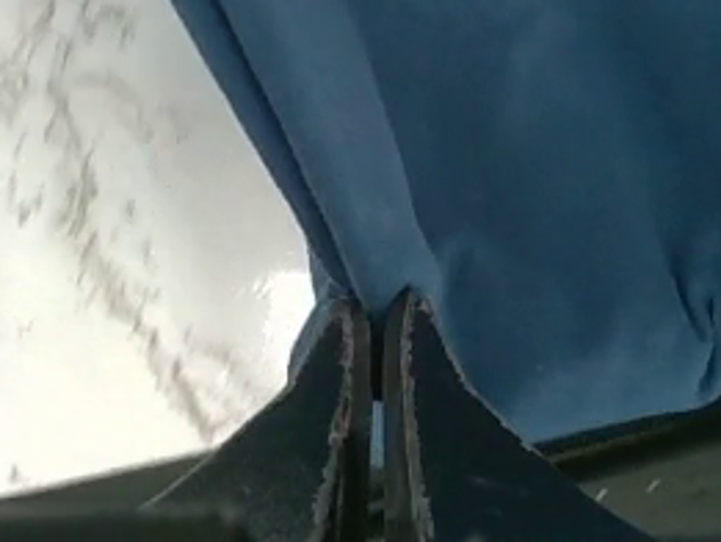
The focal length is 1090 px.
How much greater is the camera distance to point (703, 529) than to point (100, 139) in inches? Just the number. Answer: 3.6
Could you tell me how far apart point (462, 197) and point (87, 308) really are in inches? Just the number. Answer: 4.3
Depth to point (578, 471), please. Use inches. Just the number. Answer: 14.5
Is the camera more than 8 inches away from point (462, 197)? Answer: yes
